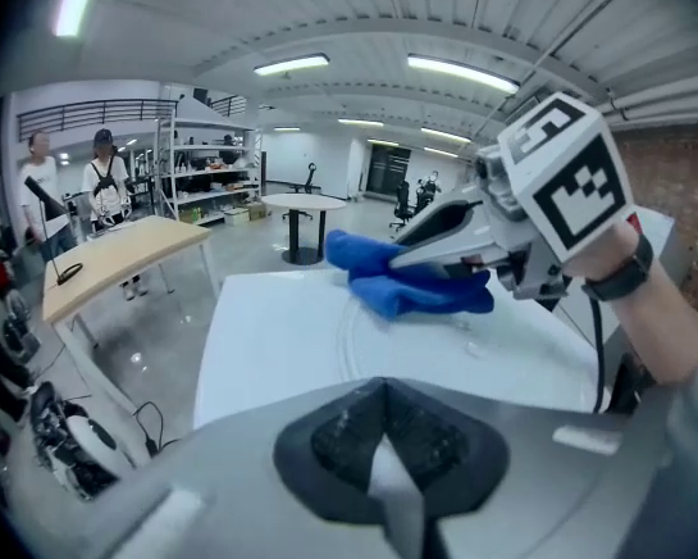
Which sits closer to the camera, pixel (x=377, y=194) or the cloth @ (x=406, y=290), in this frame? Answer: the cloth @ (x=406, y=290)
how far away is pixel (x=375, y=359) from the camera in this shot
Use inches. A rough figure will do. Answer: 5 inches
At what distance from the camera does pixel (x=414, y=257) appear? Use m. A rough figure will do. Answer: 0.15 metres
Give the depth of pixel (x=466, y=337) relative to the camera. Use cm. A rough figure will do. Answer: 14 centimetres
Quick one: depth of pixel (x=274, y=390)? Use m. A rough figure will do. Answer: 0.12 metres
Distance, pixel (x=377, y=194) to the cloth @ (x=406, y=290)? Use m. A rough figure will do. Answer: 6.60 metres
